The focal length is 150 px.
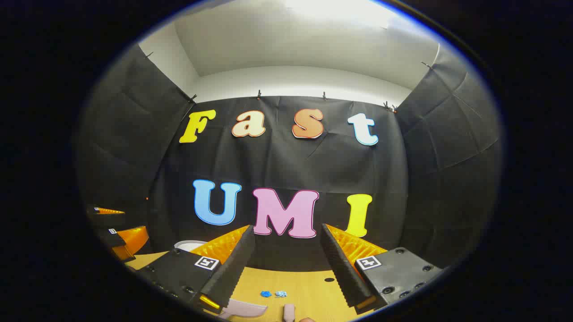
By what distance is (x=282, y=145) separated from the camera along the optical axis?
744 mm

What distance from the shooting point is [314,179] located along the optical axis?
67.2 centimetres

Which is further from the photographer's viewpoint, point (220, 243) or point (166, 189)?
point (166, 189)

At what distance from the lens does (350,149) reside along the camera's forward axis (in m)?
0.721

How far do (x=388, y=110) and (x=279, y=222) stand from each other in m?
1.223

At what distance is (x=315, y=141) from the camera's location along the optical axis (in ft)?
2.449

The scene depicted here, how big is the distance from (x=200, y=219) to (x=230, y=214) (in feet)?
0.664

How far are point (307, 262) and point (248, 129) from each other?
893 millimetres

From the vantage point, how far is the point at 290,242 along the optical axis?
586mm

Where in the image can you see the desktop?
(313, 286)

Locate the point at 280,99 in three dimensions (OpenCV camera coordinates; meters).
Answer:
(-0.045, -0.513, 0.894)

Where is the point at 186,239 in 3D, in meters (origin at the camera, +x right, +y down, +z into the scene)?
(-0.616, 0.516, 0.591)

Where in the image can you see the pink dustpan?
(242, 308)

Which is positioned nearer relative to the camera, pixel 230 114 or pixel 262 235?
pixel 262 235

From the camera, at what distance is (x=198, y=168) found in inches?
28.04

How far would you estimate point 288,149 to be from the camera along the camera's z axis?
0.734 metres

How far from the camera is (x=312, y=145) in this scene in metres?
0.739

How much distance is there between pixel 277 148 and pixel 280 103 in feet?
1.294
